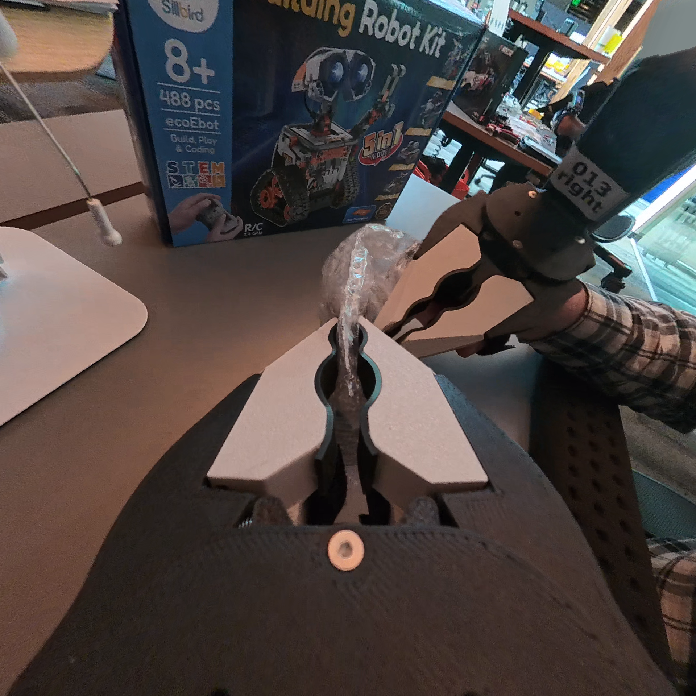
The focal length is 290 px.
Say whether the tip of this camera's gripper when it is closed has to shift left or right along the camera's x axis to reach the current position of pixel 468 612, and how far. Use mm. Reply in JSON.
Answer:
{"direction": "right", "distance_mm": 17}

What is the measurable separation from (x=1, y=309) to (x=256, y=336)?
178 mm

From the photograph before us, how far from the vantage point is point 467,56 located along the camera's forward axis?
30.5 cm

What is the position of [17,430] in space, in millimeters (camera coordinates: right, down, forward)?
(-202, 50, 179)

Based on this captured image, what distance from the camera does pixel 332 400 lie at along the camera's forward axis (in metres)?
0.134

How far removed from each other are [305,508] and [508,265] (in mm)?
206

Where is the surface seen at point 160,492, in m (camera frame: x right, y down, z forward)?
(-0.039, 0.030, 0.062)

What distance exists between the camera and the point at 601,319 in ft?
0.891

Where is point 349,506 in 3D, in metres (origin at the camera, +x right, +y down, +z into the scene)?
(0.001, 0.113, 0.208)

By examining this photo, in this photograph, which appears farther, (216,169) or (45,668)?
(216,169)

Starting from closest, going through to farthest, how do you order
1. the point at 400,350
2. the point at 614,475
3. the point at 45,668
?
the point at 45,668 < the point at 400,350 < the point at 614,475

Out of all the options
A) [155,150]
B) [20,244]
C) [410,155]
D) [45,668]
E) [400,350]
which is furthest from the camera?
[410,155]

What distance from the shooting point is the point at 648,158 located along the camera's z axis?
13.1 cm

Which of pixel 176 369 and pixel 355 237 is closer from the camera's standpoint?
pixel 355 237

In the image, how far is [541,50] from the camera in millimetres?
1898

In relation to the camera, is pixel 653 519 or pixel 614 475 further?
pixel 653 519

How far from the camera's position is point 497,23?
1.503m

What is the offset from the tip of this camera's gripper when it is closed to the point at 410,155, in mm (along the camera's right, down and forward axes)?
(81, -233, 226)

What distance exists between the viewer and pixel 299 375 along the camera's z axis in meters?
0.094

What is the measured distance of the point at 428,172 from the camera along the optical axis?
181.1cm

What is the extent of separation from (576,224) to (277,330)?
24.0 centimetres

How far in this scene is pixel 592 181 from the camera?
6.25 inches

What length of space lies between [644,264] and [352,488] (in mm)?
4108

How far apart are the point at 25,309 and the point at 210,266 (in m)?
0.141

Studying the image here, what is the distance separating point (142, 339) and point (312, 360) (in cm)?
20.4

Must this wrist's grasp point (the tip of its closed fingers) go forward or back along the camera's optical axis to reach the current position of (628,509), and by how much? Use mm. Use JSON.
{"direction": "forward", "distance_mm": 100}

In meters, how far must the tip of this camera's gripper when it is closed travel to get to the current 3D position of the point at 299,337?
0.140
